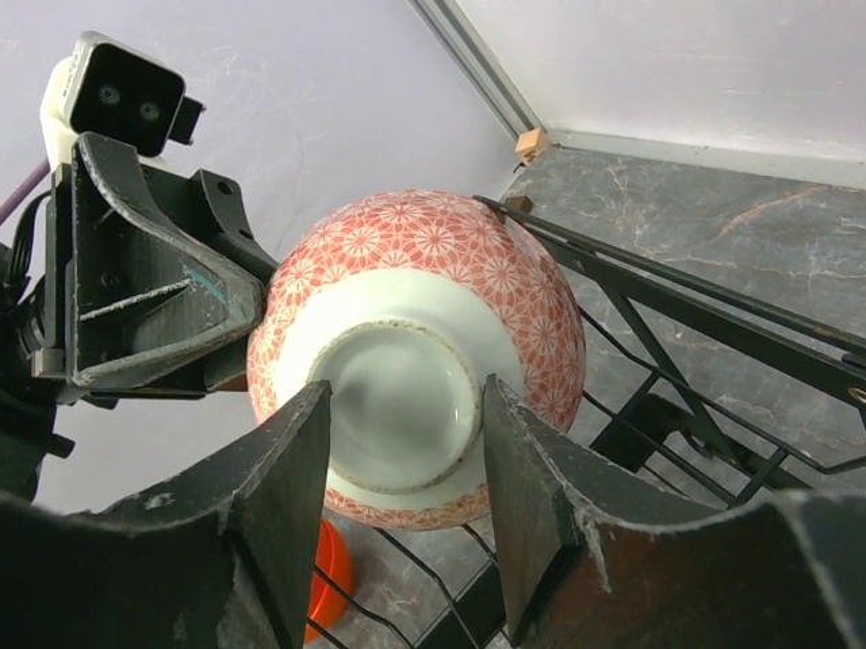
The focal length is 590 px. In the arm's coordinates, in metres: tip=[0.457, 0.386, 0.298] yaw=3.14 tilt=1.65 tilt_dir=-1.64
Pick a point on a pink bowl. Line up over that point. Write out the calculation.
Pink bowl: pixel (420, 303)
Spot straight below the gripper: (410, 396)
Gap right in the picture ≈ 0.009 m
Gap up in the picture ≈ 0.023 m
Picture right, in the arm's axes = (cos(yaw), sin(yaw)) = (cos(3.14), sin(3.14)) = (-1.000, 0.002)
Picture up, in the arm's axes = (-sin(yaw), cos(yaw)) = (-0.002, -1.000)
Move = gap right × picture right + gap up × picture up = 0.009 × (-1.000, 0.002) + 0.023 × (-0.002, -1.000) = (-0.009, -0.023) m
Goal = tip + move = (0.457, 0.386) + (-0.009, -0.023) = (0.448, 0.363) m
Distance to move = √((-0.009)² + (-0.023)²) = 0.025 m
Lined up already (within 0.02 m)? 0.025 ≥ 0.02, so no
